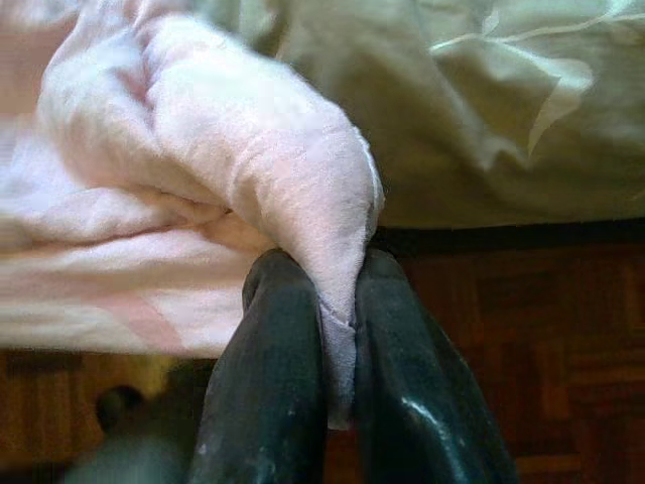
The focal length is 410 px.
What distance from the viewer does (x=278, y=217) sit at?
0.086 m

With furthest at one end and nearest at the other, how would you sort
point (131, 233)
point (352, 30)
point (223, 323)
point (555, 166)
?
point (555, 166)
point (352, 30)
point (131, 233)
point (223, 323)

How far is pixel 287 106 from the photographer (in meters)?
0.096

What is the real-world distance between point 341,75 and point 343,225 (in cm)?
17.0

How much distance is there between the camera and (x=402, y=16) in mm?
219

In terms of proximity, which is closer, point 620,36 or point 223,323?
point 223,323

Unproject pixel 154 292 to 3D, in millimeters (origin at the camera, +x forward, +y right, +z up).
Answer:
(132, -55, -19)

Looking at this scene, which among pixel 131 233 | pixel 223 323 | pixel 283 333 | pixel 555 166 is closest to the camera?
pixel 283 333

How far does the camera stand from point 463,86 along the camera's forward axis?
23.2 centimetres

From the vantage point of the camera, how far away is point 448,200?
0.973 ft

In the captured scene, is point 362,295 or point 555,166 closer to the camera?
point 362,295

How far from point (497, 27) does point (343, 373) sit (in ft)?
0.777

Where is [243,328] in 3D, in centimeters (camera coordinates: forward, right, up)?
(6.5, -1.3, -1.5)

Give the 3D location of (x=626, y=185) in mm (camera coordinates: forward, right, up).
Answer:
(294, 230, 38)

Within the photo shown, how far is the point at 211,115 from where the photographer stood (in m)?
0.105

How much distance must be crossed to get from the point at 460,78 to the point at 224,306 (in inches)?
7.62

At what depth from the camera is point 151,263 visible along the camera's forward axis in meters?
0.128

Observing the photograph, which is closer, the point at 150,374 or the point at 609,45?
the point at 609,45

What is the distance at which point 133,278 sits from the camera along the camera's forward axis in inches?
5.23

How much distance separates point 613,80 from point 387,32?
0.456 feet

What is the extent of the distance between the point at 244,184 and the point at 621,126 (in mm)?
263

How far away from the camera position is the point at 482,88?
0.233 m

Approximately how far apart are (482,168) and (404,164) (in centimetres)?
5.2
